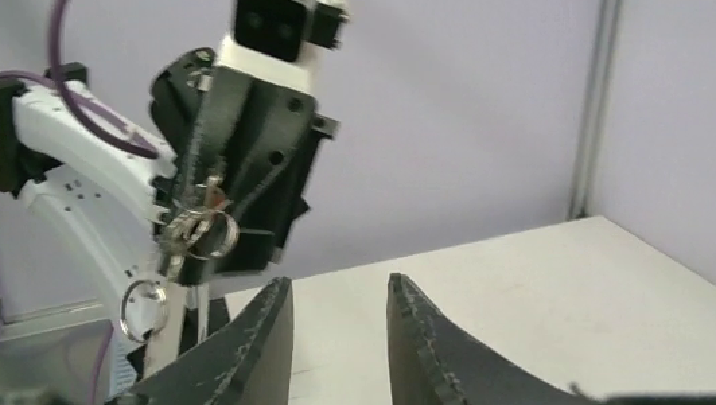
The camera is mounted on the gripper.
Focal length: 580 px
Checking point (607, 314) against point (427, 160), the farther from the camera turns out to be point (427, 160).
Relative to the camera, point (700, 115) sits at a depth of 33.2 in.
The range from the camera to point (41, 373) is 29.2 in.
